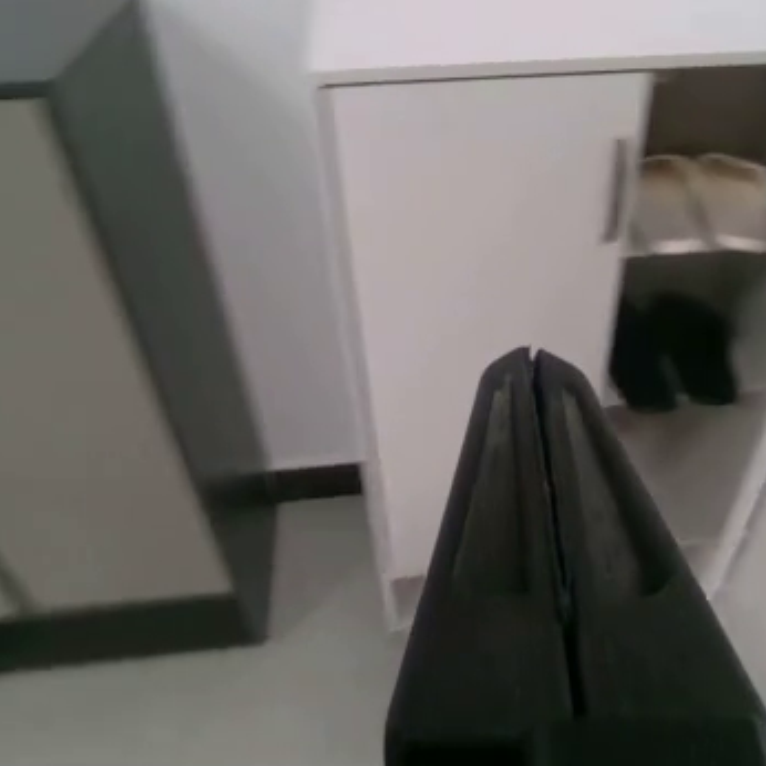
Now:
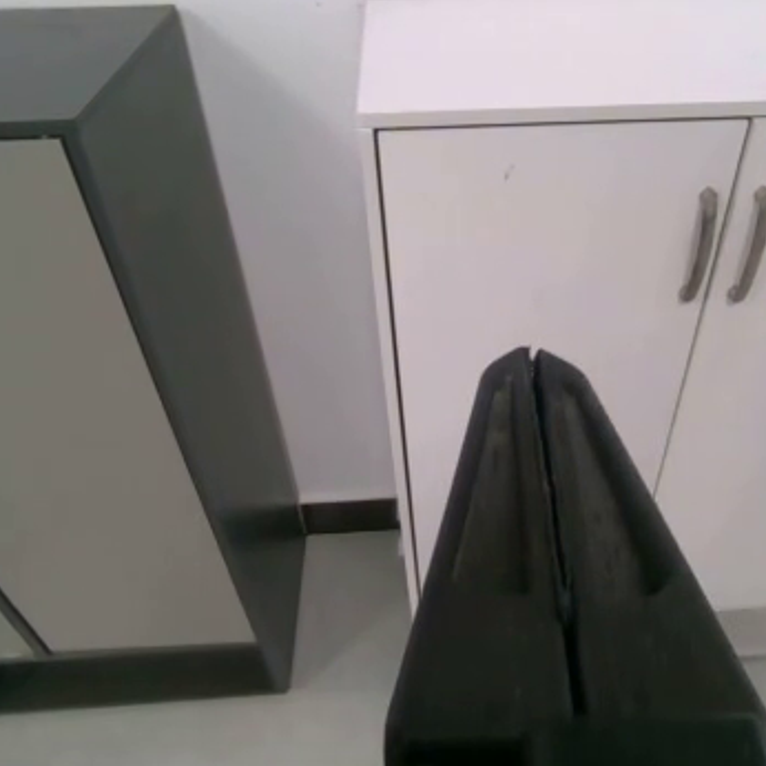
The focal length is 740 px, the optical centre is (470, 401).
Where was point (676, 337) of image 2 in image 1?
[599, 280]
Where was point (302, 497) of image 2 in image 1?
[274, 464]
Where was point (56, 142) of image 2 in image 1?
[33, 103]
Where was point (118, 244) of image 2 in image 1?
[94, 200]
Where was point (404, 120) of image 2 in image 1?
[352, 76]
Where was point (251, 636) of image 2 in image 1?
[228, 587]
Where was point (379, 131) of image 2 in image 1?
[331, 87]
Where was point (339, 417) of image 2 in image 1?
[306, 384]
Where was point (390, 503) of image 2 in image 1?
[355, 468]
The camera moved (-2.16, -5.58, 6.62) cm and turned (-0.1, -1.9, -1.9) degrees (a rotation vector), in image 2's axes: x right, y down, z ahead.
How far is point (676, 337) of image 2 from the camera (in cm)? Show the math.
In image 1: (599, 280)
Lens distortion: small
Corrected for the turn = (599, 280) rotated by (0.1, 1.9, 1.9) degrees = (628, 283)
Parallax in y = 283 - 337 = -54 px
Pixels from centre = 283 - 401 = -118 px
Depth = (focal length · move down - pixels from centre · move ahead) / parallax = (740 · (-5.58) - (-118) · 6.62) / (-54) = (-4129.2 - (-781.16)) / (-54) = -3348.04 / (-54) = 62.0 cm
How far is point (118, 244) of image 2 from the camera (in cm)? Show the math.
In image 1: (94, 200)
Lens distortion: small
Corrected for the turn = (94, 200) rotated by (0.1, 1.9, 1.9) degrees = (131, 190)
Parallax in y = 190 - 244 = -54 px
Pixels from centre = 190 - 401 = -211 px
Depth = (focal length · move down - pixels from centre · move ahead) / parallax = (740 · (-5.58) - (-211) · 6.62) / (-54) = (-4129.2 - (-1396.82)) / (-54) = -2732.38 / (-54) = 50.6 cm
